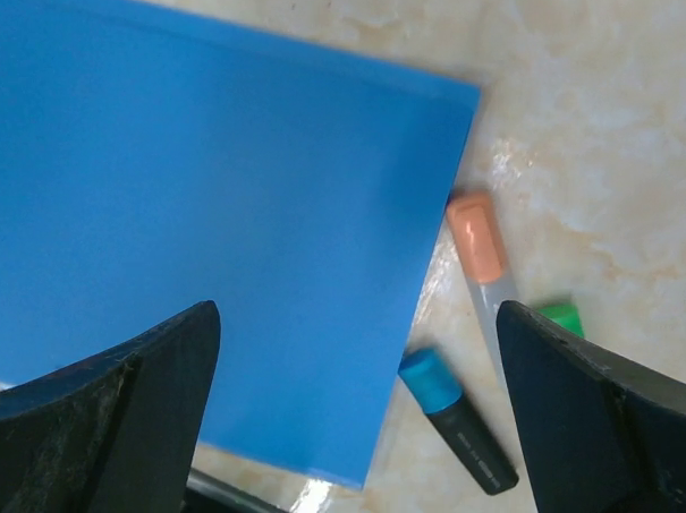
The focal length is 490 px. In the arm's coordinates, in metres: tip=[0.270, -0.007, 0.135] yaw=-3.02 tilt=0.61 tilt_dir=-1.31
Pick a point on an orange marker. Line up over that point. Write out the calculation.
Orange marker: at (468, 213)
Where the gripper would land: (383, 224)
Error right in the picture ~ 0.043 m
Error up in the picture ~ 0.009 m
Picture right, in the arm's axes = (cos(yaw), sin(yaw)) = (cos(-3.02), sin(-3.02)) = (-0.993, -0.121)
Picture up, in the arm's axes = (-sin(yaw), cos(yaw)) = (0.121, -0.993)
Move = error right * picture right + error up * picture up = 0.043 * (-0.993, -0.121) + 0.009 * (0.121, -0.993) = (-0.042, -0.014) m
Target = tip + move = (0.270, -0.007) + (-0.042, -0.014) = (0.228, -0.021) m
Distance to move = sqrt((-0.042)**2 + (-0.014)**2) = 0.044 m
Lined up already (within 0.02 m)? 0.044 >= 0.02, so no
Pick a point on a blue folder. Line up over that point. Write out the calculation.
Blue folder: at (161, 159)
Where the gripper would land: (383, 224)
Error right in the picture ~ -0.123 m
Error up in the picture ~ 0.033 m
Picture right, in the arm's axes = (cos(yaw), sin(yaw)) = (cos(-3.02), sin(-3.02)) = (-0.993, -0.121)
Picture up, in the arm's axes = (-sin(yaw), cos(yaw)) = (0.121, -0.993)
Move = error right * picture right + error up * picture up = -0.123 * (-0.993, -0.121) + 0.033 * (0.121, -0.993) = (0.126, -0.018) m
Target = tip + move = (0.270, -0.007) + (0.126, -0.018) = (0.396, -0.025) m
Distance to move = sqrt(0.126**2 + (-0.018)**2) = 0.127 m
Lined up already (within 0.02 m)? 0.127 >= 0.02, so no
